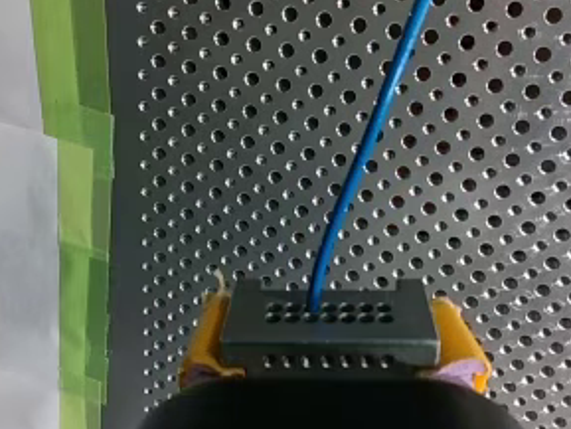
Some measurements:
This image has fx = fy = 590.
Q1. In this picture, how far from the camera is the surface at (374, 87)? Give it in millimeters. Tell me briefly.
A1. The surface at (374, 87) has a depth from the camera of 346 mm.

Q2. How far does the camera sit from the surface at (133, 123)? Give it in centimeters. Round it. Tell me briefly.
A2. The depth of the surface at (133, 123) is 40 cm.

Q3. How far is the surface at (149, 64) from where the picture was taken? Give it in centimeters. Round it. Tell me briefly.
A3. The distance from the camera to the surface at (149, 64) is 38 cm.

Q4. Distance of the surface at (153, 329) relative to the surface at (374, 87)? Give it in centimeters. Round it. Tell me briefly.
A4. Between the surface at (374, 87) and the surface at (153, 329), the distance is 26 cm.

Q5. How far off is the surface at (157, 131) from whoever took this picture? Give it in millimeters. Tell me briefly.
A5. The z-distance from the camera to the surface at (157, 131) is 396 mm.

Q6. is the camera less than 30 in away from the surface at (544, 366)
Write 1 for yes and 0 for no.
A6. 1

